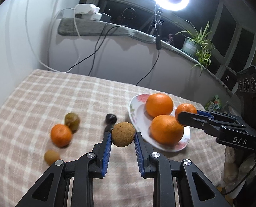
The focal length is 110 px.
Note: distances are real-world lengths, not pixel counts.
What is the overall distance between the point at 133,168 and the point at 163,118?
111 millimetres

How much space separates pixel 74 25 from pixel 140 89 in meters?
0.386

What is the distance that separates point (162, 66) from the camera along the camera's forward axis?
1.691 feet

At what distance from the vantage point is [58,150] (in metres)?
0.138

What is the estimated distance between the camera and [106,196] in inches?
4.35

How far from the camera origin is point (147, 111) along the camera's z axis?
269 millimetres

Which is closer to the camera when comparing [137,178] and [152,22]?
[137,178]

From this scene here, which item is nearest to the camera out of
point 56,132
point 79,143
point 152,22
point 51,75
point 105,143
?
point 105,143

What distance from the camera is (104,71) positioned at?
49.3 cm

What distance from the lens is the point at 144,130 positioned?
23.0 cm

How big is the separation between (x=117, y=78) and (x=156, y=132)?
0.393 metres

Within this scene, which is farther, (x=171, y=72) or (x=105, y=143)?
(x=171, y=72)

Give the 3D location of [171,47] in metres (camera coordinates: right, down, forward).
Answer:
(0.215, -0.278, 0.440)

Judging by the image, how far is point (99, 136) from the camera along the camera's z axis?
19.3 centimetres

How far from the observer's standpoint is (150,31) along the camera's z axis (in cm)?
43.2

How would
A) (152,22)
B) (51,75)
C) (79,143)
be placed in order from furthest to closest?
(152,22) → (51,75) → (79,143)

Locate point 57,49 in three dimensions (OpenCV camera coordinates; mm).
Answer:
(-316, -255, 364)

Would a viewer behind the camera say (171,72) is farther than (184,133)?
Yes

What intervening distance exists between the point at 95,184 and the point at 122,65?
475 millimetres

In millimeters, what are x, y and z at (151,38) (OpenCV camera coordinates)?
(105, -288, 404)

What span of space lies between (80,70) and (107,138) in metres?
0.461

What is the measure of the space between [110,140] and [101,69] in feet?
1.438

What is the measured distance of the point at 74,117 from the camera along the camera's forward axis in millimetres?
176
